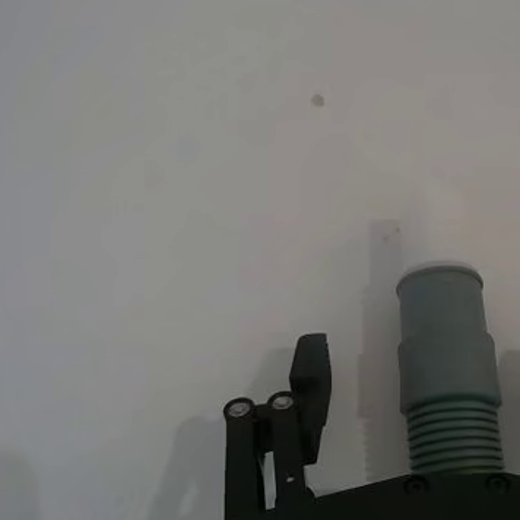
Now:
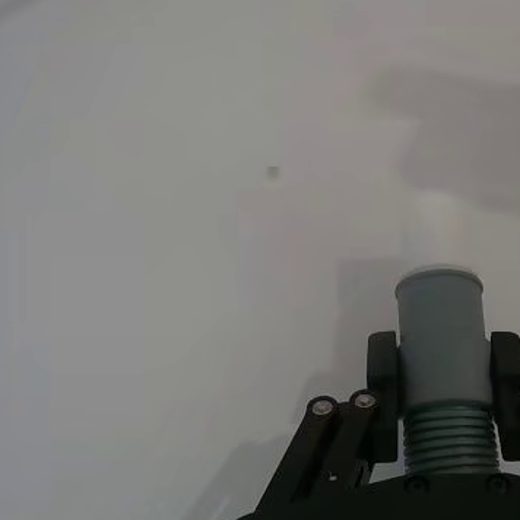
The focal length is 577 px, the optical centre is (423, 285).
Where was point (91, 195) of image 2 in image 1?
[120, 156]
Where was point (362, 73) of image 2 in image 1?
[400, 55]
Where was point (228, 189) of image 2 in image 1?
[259, 160]
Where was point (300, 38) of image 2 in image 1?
[339, 15]
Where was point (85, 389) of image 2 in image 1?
[104, 350]
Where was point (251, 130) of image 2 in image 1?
[286, 104]
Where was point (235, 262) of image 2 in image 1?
[262, 234]
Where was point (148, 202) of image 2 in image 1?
[177, 168]
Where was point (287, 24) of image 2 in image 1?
[327, 0]
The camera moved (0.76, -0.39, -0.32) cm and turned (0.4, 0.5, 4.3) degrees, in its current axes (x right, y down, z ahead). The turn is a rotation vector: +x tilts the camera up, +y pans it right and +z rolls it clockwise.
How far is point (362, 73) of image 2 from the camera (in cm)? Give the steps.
Match in image 1: (400, 55)
Lens distortion: small
Corrected for the turn = (400, 55) rotated by (-0.4, -0.5, -4.3) degrees = (378, 62)
Disparity in x = 378 - 362 = 16 px
Pixels from centre = 378 - 423 = -45 px
Depth = (focal length * move right - pixels from centre * move ahead) / disparity = (577 * 0.76 - (-45) * (-0.32)) / 16 = (438.52 - 14.4) / 16 = 424.12 / 16 = 26.5 cm
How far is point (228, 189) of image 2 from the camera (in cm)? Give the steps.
Match in image 1: (259, 160)
Lens distortion: small
Corrected for the turn = (259, 160) rotated by (-0.4, -0.5, -4.3) degrees = (245, 177)
Disparity in x = 245 - 228 = 17 px
Pixels from centre = 245 - 423 = -178 px
Depth = (focal length * move right - pixels from centre * move ahead) / disparity = (577 * 0.76 - (-178) * (-0.32)) / 17 = (438.52 - 56.96) / 17 = 381.56 / 17 = 22.4 cm
